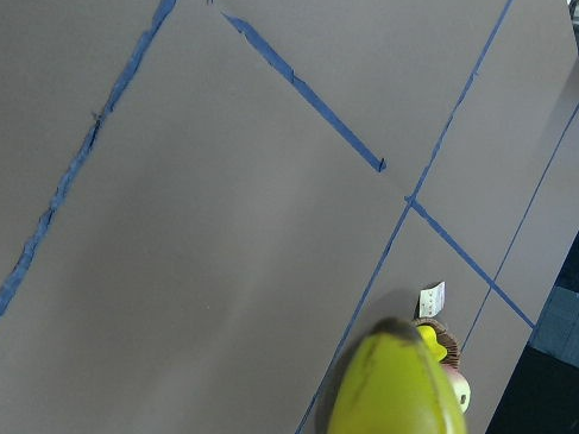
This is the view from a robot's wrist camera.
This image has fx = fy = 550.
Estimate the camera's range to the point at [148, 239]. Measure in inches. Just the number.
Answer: 15.4
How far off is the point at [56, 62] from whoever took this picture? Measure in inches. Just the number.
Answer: 12.2
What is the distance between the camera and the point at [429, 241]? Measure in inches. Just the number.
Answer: 28.7
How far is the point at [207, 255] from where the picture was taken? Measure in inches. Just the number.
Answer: 17.3
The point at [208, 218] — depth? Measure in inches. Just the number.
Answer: 16.8
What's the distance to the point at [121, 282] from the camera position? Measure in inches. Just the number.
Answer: 15.2
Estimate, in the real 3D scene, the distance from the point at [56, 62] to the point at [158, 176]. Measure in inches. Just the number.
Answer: 4.0
